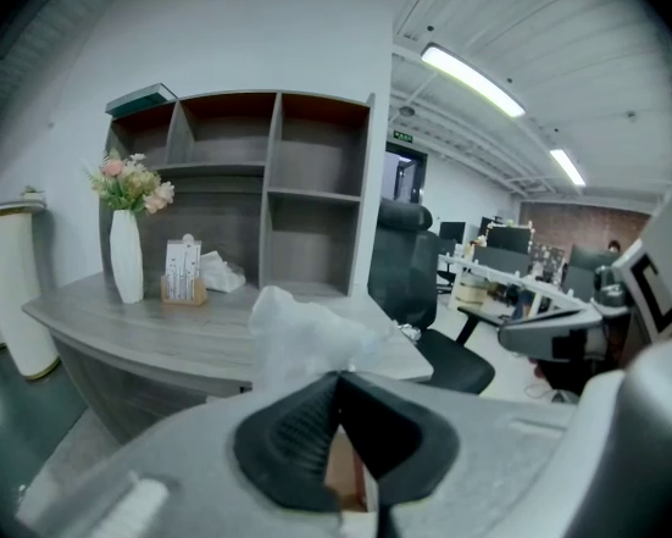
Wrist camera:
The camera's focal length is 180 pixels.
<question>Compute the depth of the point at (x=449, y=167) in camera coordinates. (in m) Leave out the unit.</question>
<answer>2.982</answer>
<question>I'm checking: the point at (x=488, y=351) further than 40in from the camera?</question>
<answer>yes</answer>
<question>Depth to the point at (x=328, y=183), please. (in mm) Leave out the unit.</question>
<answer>555</answer>
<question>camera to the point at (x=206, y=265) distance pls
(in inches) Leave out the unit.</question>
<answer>16.7</answer>
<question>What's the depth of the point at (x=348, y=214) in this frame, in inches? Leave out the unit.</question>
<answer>22.6</answer>
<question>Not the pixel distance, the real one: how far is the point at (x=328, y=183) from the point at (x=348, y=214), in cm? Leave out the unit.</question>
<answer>11.4</answer>
